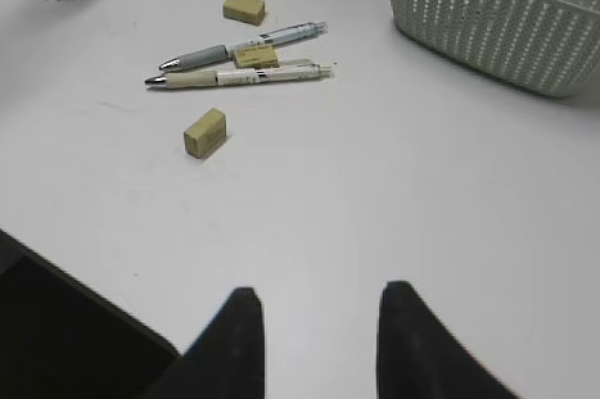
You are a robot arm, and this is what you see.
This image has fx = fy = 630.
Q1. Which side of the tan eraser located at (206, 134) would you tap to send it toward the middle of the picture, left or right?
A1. left

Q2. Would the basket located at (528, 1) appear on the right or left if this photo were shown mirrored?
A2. left

